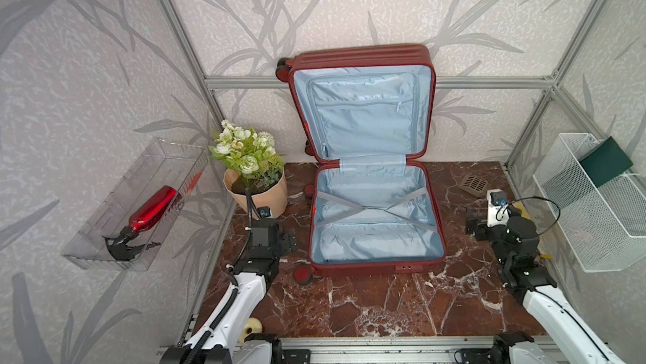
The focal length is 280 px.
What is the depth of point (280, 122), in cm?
111.0
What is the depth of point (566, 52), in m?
0.892
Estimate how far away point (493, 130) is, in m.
1.153
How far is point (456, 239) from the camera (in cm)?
99.8
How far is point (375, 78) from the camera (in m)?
0.811
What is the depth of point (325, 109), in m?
0.905
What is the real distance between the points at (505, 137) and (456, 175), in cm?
25.7
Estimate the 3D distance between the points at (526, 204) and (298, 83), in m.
0.994
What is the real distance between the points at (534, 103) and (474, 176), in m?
0.341
